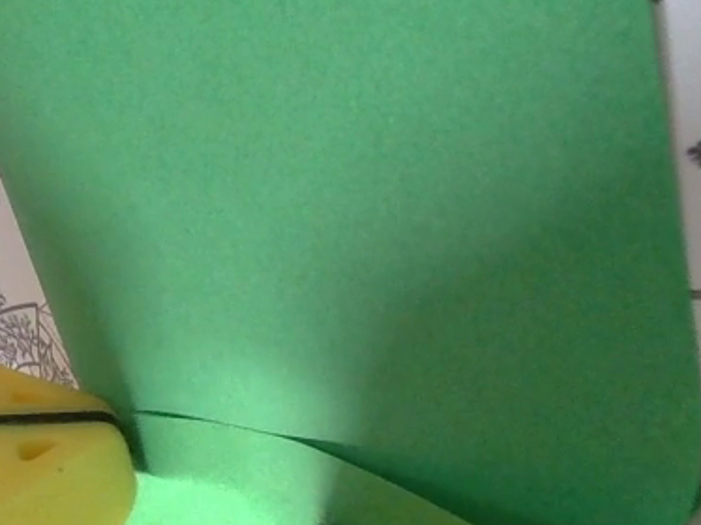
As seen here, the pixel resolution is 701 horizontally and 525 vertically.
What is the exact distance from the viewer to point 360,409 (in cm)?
8.0

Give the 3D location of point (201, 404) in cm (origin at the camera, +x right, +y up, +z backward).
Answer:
(-2.1, -2.0, -10.0)

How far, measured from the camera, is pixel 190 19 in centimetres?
7.8

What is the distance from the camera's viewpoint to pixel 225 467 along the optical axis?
0.101m

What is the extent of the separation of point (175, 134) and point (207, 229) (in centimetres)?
1.2

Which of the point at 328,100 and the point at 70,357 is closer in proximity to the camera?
the point at 328,100

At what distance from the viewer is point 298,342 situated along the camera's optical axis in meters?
0.083

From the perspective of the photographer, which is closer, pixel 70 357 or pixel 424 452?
pixel 424 452

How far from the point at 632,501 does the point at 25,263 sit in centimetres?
10.4

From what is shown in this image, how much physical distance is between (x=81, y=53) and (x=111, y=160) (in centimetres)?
1.4

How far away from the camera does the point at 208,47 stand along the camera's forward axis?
0.253ft

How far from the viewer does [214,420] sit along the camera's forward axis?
0.099m

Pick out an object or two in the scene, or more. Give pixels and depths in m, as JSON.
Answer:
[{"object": "curled paper", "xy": [328, 149], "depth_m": 0.071}]

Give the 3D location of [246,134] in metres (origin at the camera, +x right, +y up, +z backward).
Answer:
(-0.011, 0.014, -0.078)

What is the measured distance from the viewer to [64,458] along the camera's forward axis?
0.320ft

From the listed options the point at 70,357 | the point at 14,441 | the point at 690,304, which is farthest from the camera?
the point at 70,357

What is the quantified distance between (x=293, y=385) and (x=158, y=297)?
0.025 metres

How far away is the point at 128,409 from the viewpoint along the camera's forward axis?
113 mm
